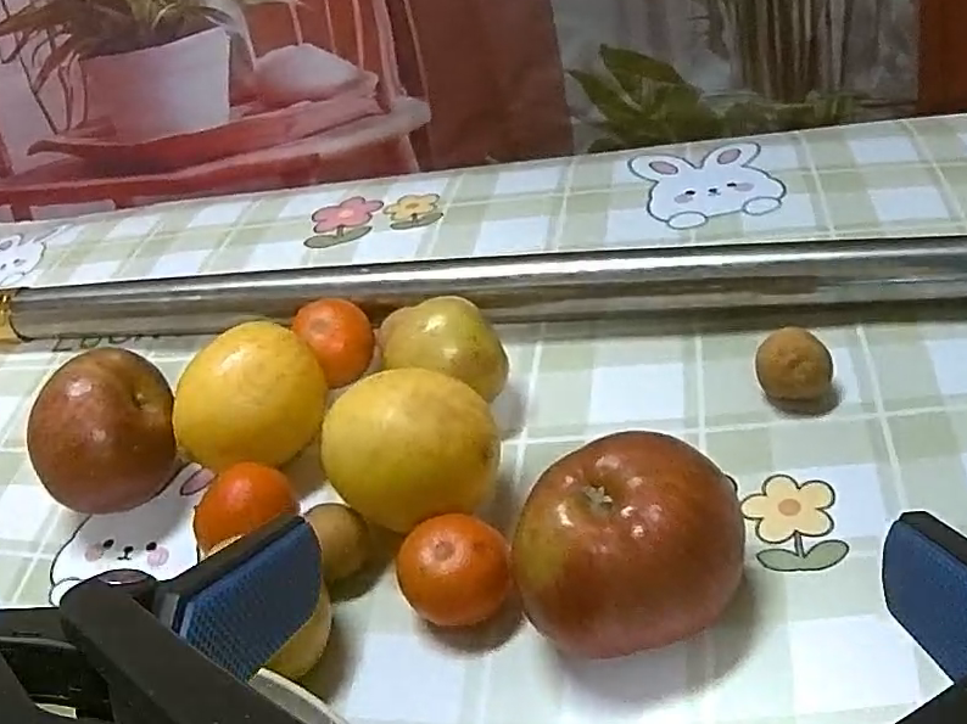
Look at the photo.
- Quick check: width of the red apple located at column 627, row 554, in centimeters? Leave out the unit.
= 6.4
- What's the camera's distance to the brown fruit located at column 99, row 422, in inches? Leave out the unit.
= 11.9
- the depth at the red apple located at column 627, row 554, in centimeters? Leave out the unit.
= 23.2
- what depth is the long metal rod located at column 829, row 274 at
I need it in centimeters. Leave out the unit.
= 36.1
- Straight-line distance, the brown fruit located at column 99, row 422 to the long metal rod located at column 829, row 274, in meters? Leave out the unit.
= 0.291
